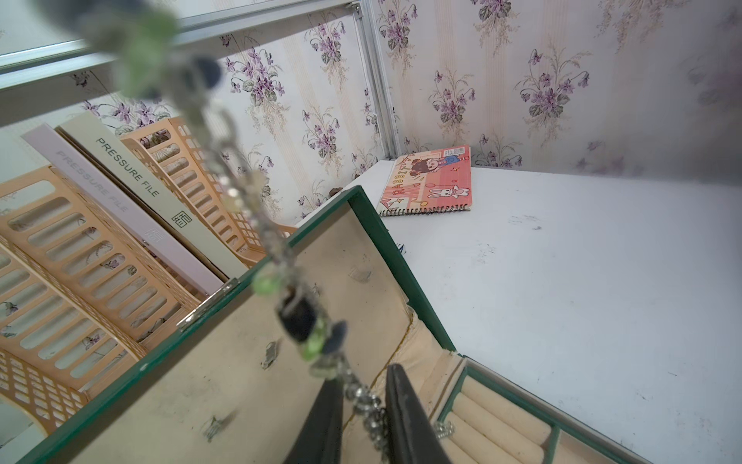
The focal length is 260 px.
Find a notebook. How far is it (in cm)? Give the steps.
Position in the image: (429, 184)
Edges: (387, 183), (470, 177)
Apparent size = sqrt((470 - 387)^2 + (183 - 177)^2) = 83 px
Actual size ≈ 19.0 cm
Depth = focal length * actual size / apparent size = 260 * 19.0 / 83 = 59.5 cm
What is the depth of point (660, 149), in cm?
46.1
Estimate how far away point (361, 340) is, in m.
0.195
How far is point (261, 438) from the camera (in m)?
0.151
